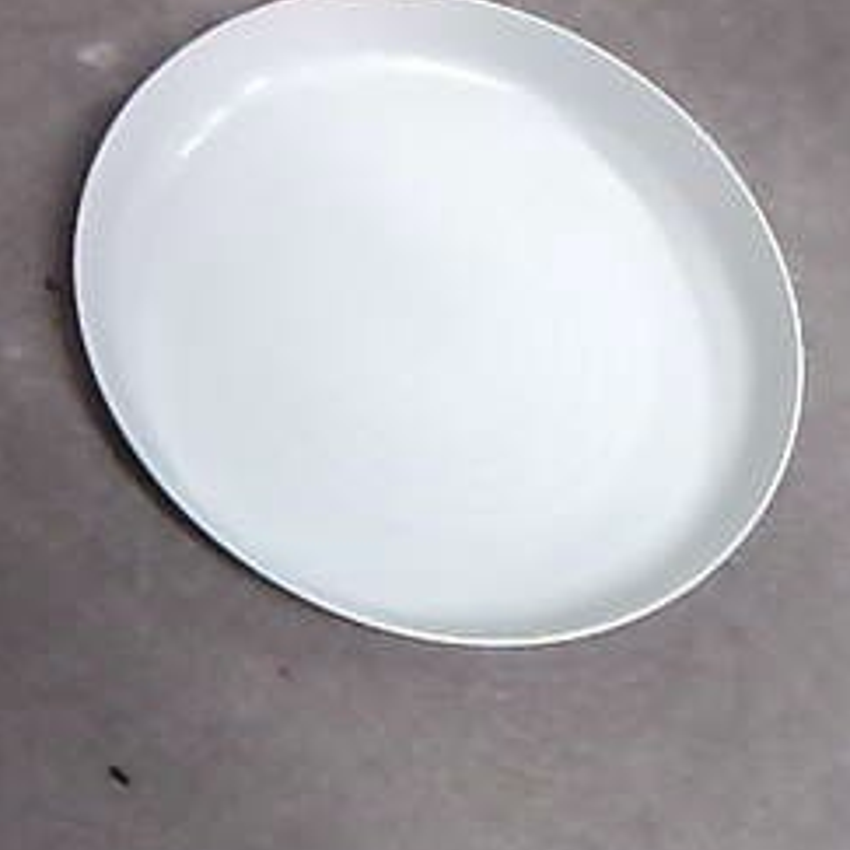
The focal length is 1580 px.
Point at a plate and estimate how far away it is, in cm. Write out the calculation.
Pixel: (442, 327)
Edges: (102, 147), (774, 483)
Span in the image = sqrt((774 - 102)^2 + (483 - 147)^2) = 751 px
Physical span: about 18.7 cm
Distance from the camera = focal length * physical span / span in the image = 1580 * 18.7 / 751 = 39.3 cm
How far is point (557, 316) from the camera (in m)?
0.427
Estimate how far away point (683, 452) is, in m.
0.425
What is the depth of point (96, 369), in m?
0.364
